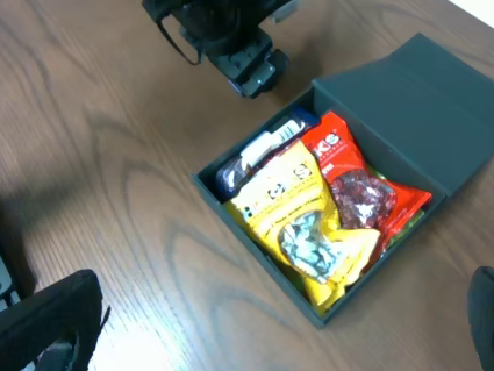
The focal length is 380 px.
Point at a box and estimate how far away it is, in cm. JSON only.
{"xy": [430, 115], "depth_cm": 48.3}
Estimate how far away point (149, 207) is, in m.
0.472
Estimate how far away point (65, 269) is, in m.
0.440
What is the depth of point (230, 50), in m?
0.425
